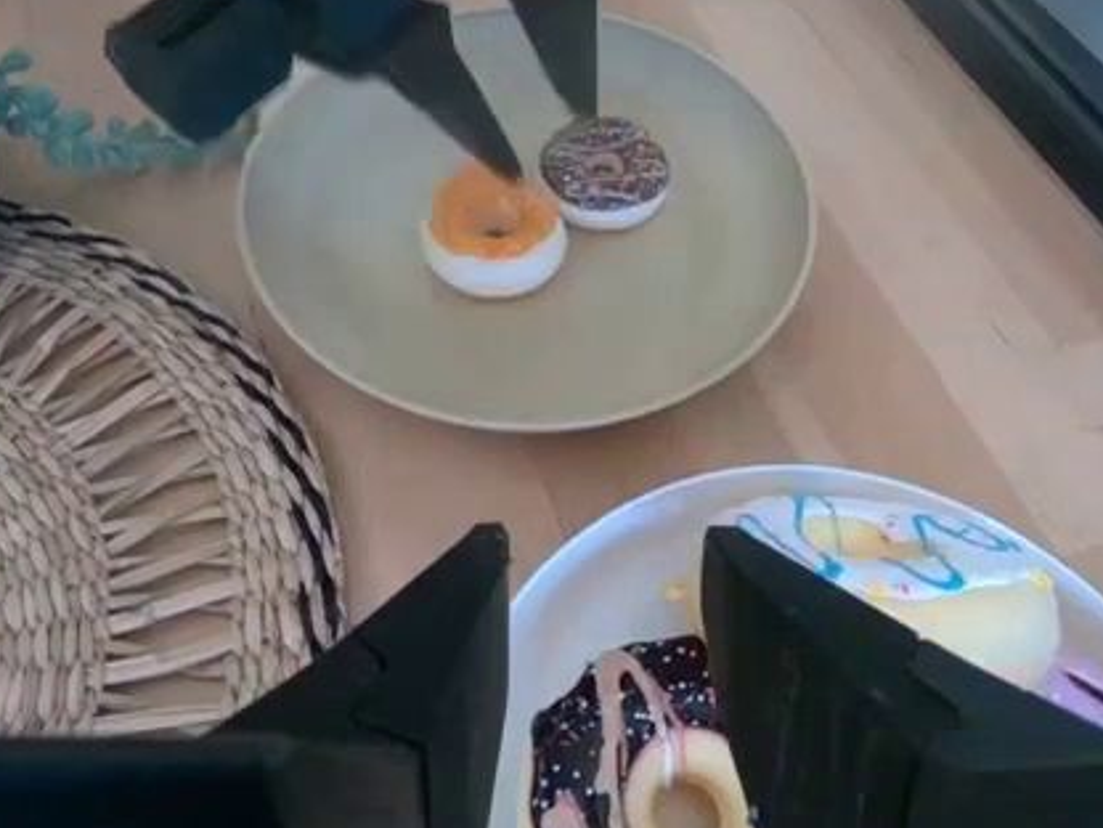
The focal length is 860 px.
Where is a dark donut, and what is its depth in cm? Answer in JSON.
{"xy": [603, 155], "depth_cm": 31.3}
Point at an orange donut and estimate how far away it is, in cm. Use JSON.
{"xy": [497, 216], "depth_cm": 29.0}
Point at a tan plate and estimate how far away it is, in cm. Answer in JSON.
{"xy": [666, 298], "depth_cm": 29.7}
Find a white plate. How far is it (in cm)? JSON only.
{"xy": [589, 606], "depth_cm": 23.3}
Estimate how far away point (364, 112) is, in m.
0.330
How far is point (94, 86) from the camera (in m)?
0.355
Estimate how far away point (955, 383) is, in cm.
28.8
